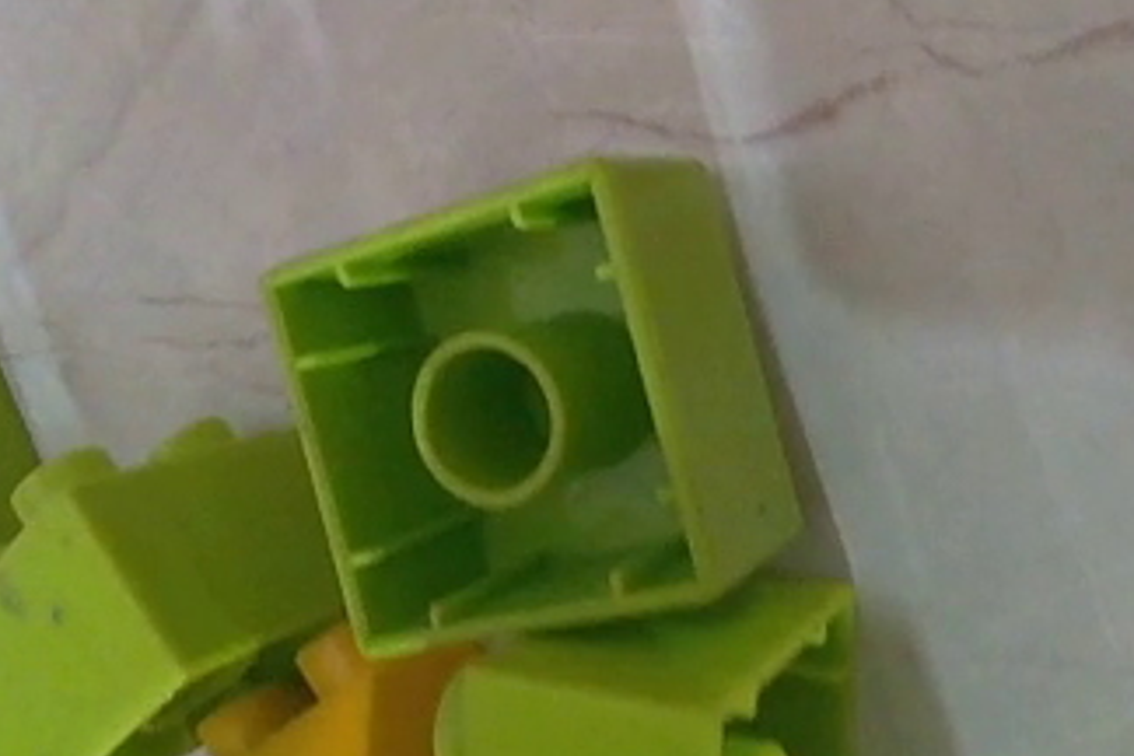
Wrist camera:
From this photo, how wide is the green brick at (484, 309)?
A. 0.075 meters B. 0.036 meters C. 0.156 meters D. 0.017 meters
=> B.
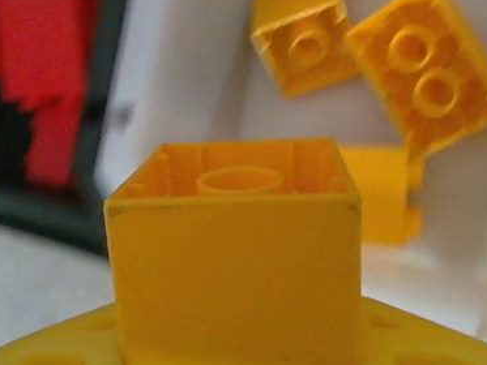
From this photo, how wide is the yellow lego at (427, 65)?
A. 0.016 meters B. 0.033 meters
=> B.
